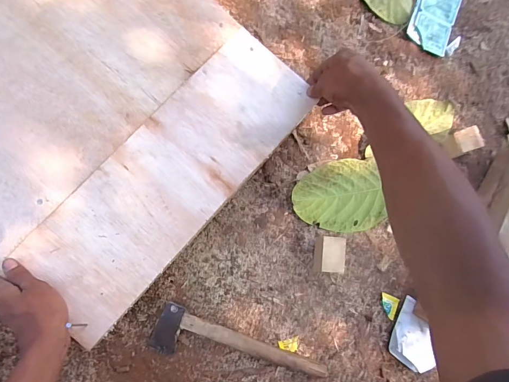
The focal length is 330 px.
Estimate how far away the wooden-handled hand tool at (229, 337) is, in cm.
48.5
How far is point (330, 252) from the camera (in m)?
0.493
